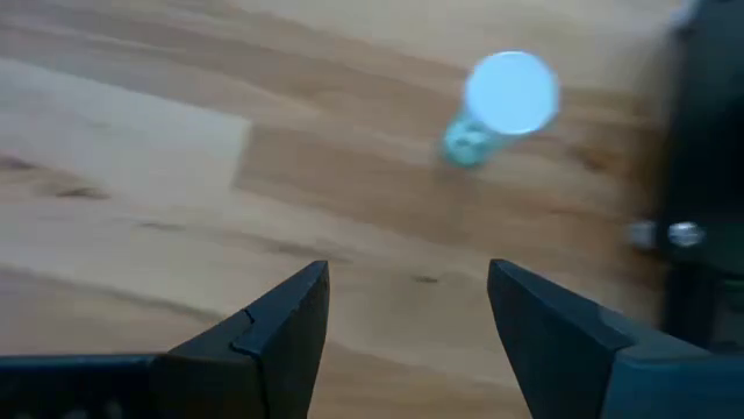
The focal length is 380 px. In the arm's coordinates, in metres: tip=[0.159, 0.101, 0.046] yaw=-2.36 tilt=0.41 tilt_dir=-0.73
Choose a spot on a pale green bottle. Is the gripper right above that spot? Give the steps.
Pale green bottle: at (494, 107)
Going straight down, the gripper lands at: (406, 257)
Error right in the picture ≈ 0.025 m
Error up in the picture ≈ 0.050 m
Picture right, in the arm's axes = (cos(yaw), sin(yaw)) = (cos(-2.36), sin(-2.36)) = (-0.710, -0.704)
Picture up, in the arm's axes = (-sin(yaw), cos(yaw)) = (0.704, -0.710)
Move = error right × picture right + error up × picture up = 0.025 × (-0.710, -0.704) + 0.050 × (0.704, -0.710) = (0.017, -0.053) m
Goal = tip + move = (0.159, 0.101) + (0.017, -0.053) = (0.176, 0.048) m
Length of the move = √(0.017² + (-0.053)²) = 0.056 m
Lined up (within 0.02 m)? 0.056 ≥ 0.02, so no
